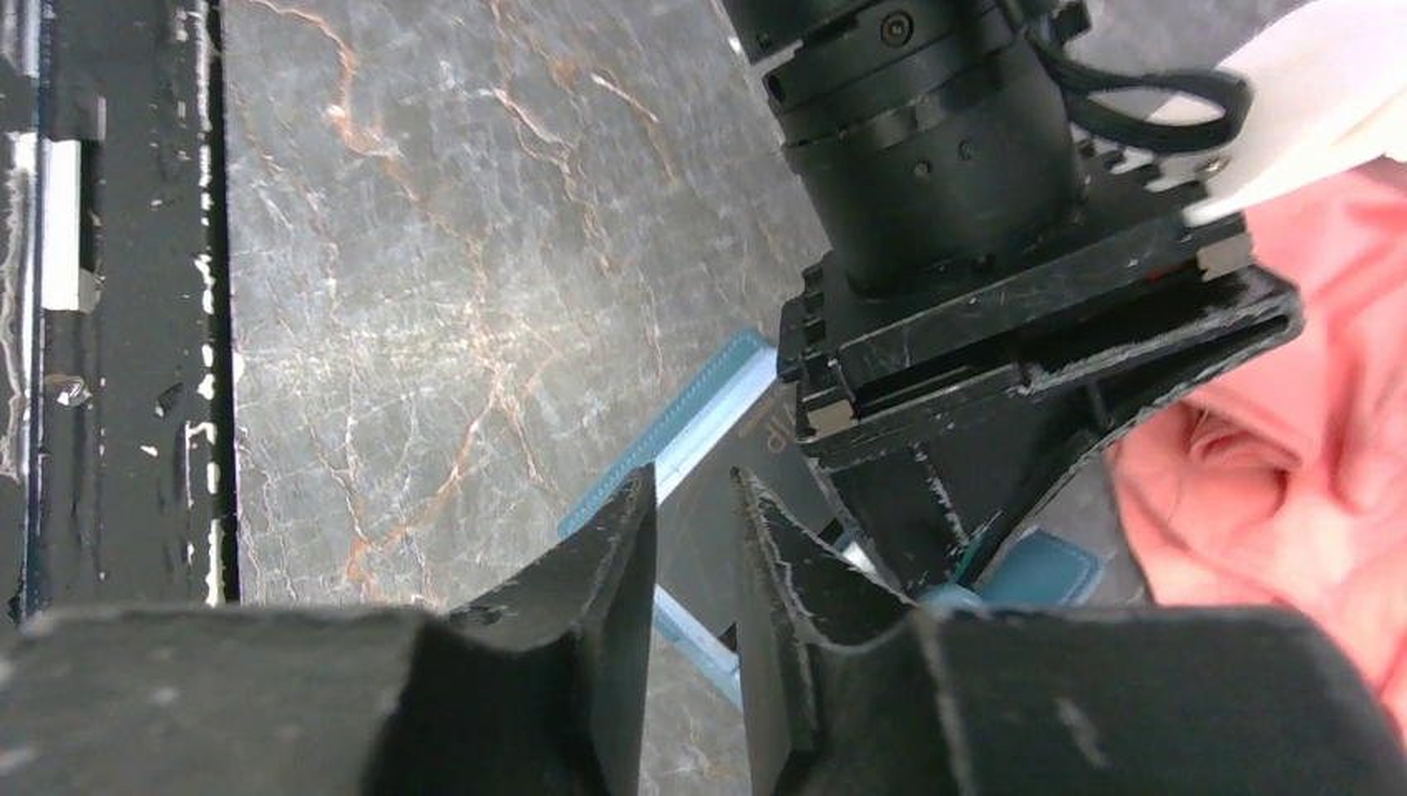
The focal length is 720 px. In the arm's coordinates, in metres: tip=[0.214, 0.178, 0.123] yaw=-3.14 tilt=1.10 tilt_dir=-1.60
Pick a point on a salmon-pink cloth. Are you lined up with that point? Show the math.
Salmon-pink cloth: pixel (1263, 471)
Spot straight below the gripper: (673, 511)
Offset right in the picture: about 0.210 m
Offset up in the picture: about 0.015 m
Picture right, in the arm's axes = (cos(yaw), sin(yaw)) = (cos(-3.14), sin(-3.14)) = (-1.000, -0.002)
Picture up, in the arm's axes = (-sin(yaw), cos(yaw)) = (0.002, -1.000)
Move = offset right * picture right + offset up * picture up = 0.210 * (-1.000, -0.002) + 0.015 * (0.002, -1.000) = (-0.210, -0.015) m
Goal = tip + move = (0.214, 0.178) + (-0.210, -0.015) = (0.004, 0.163) m
Length of the move = sqrt((-0.210)^2 + (-0.015)^2) = 0.211 m
Lined up (within 0.02 m)? 0.211 >= 0.02, so no
